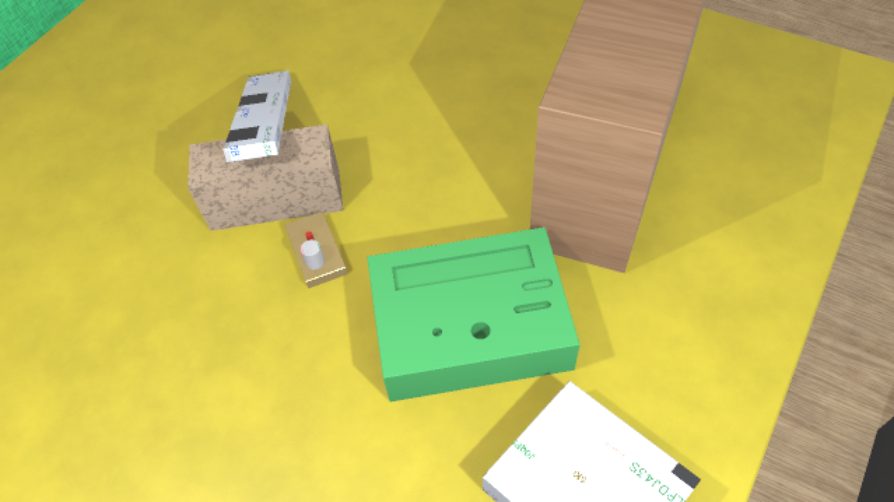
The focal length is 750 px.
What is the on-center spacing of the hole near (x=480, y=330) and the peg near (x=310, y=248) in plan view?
170 mm

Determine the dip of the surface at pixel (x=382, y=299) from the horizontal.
0 deg

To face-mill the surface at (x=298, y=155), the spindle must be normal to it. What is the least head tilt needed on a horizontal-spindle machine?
90 deg

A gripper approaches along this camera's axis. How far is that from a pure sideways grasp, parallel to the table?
55 deg

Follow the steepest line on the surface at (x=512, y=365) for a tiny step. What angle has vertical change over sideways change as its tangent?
90 deg

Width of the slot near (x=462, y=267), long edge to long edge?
23 mm

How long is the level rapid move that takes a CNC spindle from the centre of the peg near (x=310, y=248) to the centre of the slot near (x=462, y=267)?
134 mm

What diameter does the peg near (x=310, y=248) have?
17 mm

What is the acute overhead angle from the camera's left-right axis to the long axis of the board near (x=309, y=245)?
68 deg

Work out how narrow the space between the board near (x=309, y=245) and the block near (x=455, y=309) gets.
26 mm

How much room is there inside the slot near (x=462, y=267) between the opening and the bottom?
5 mm

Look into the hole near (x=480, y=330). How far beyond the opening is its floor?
21 mm

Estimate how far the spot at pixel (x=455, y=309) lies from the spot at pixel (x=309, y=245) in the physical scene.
146 mm

